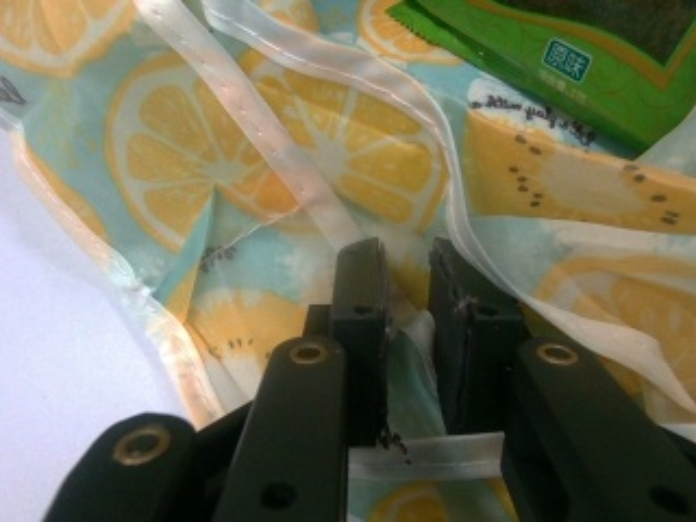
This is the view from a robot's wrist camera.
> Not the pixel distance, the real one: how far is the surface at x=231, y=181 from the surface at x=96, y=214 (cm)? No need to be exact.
Around 3cm.
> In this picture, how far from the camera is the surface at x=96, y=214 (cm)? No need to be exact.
Somewhere near 12cm.
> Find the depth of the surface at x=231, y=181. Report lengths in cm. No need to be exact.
Looks like 12cm.
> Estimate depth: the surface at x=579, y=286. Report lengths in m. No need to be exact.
The camera is 0.09m from the surface at x=579, y=286.
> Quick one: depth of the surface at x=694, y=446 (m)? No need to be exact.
It's 0.06m away.
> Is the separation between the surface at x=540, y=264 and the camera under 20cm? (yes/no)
yes
